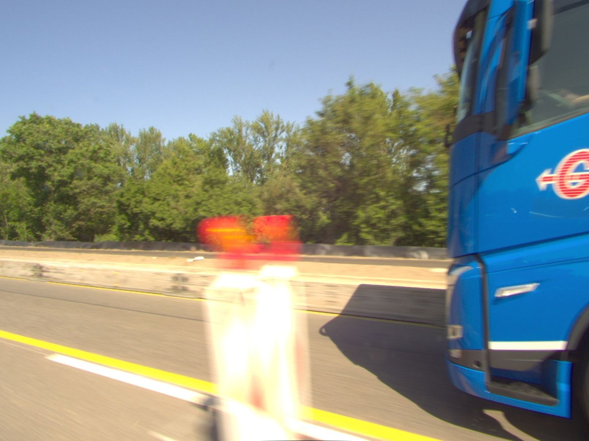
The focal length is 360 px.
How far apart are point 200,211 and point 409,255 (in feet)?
37.7

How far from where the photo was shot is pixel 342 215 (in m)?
19.4

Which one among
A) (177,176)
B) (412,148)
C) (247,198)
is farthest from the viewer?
(177,176)

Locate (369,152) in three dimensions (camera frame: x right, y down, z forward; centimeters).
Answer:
(356, -310, 1702)

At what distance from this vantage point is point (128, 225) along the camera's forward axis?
79.8ft

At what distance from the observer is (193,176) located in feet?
99.9

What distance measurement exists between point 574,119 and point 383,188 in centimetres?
1511

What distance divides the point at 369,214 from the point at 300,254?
3811 mm

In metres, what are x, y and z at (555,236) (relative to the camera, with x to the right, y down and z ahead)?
(1.64, 0.10, 2.22)

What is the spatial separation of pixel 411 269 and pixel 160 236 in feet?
64.7

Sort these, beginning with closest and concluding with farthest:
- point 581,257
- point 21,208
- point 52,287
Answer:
point 581,257
point 52,287
point 21,208

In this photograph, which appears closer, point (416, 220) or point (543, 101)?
point (543, 101)

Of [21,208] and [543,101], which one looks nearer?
[543,101]

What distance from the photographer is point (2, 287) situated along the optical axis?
9952mm

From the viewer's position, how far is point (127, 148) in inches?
2514

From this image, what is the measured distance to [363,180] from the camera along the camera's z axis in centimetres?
1659

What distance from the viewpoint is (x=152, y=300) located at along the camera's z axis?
7868mm

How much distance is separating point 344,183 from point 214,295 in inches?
503

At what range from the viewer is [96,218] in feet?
114

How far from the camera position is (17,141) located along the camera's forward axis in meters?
28.8

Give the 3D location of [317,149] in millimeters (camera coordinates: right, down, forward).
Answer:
(1116, -3227, 17177)

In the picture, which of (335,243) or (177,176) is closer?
(335,243)

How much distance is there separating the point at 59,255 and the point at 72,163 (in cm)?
1214
